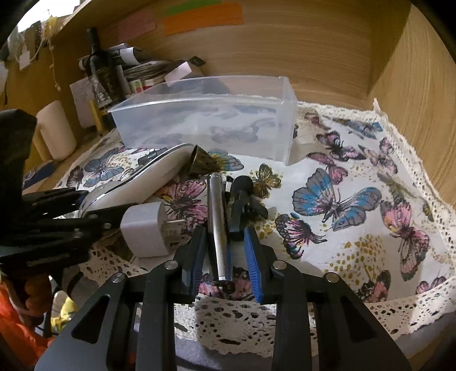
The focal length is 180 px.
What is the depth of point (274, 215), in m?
0.145
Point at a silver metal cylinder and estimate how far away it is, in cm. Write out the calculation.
Pixel: (216, 200)
Endpoints: (208, 228), (226, 226)
Size in the image = sqrt((226 - 208)**2 + (228 - 226)**2) = 18 px
Physical size ~ 1.2 cm
Distance = focal length * physical size / size in the image = 180 * 1.2 / 18 = 12.0 cm
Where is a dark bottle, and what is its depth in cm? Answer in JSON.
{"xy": [100, 70], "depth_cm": 24.8}
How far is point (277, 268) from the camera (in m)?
0.071
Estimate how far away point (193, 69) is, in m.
0.340
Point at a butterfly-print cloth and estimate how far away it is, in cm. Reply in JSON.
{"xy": [349, 215], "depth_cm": 11.4}
